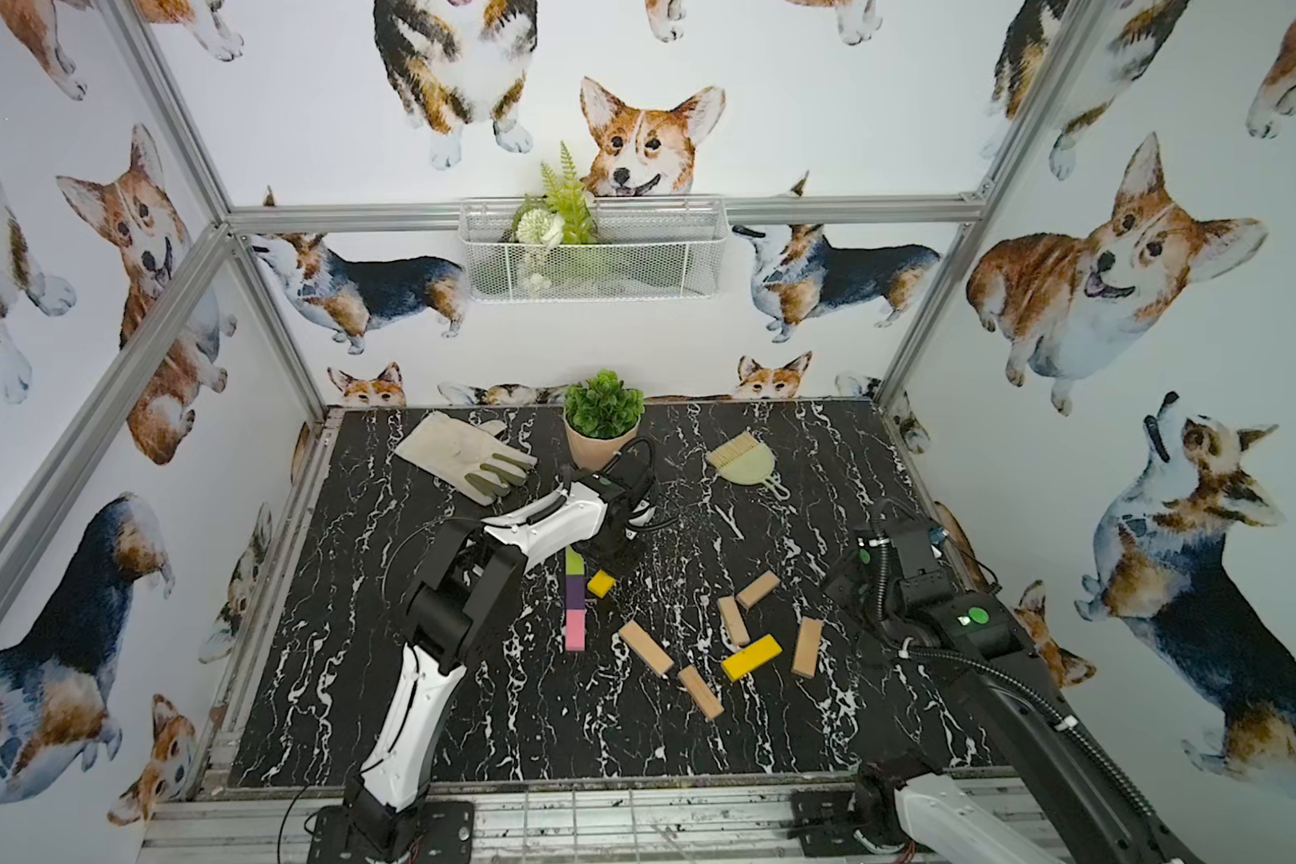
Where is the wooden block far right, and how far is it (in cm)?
(807, 647), 90.3 cm
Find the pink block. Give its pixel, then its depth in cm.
(575, 620), 93.3 cm
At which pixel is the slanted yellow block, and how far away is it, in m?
(763, 650), 0.896 m
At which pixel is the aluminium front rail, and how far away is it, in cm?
(568, 833), 76.4 cm
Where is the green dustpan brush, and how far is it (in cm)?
(748, 460), 114.5 cm
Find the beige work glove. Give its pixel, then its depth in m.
(467, 456), 1.155 m
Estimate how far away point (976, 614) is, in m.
0.525
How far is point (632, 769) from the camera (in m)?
0.805
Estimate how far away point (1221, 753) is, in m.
0.635
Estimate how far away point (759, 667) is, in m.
0.891
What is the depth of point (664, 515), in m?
1.072
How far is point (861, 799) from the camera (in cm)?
66.9
